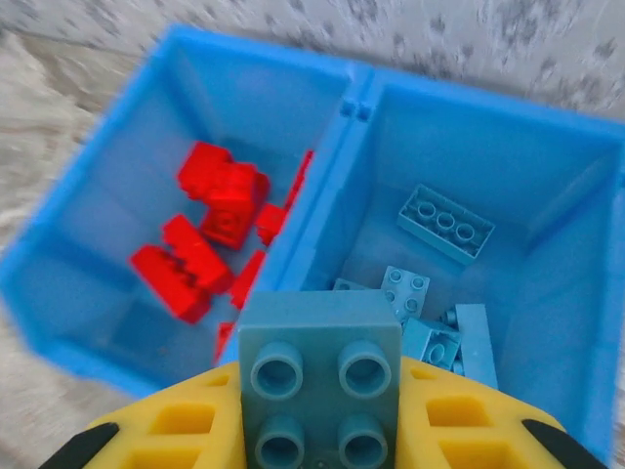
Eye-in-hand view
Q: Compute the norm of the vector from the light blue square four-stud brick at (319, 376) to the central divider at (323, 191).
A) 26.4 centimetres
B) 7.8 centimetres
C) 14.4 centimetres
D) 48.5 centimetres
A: C)
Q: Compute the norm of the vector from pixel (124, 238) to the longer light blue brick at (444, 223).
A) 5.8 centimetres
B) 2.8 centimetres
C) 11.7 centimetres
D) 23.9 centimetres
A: D)
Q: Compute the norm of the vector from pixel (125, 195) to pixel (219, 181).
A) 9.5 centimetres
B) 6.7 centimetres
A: B)
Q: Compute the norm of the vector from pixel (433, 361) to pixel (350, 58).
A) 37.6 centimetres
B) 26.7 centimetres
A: B)
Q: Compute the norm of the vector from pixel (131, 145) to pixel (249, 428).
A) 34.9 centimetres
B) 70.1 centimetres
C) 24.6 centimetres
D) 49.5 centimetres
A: C)
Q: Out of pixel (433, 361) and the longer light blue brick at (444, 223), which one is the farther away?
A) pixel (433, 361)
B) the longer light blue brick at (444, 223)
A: B)
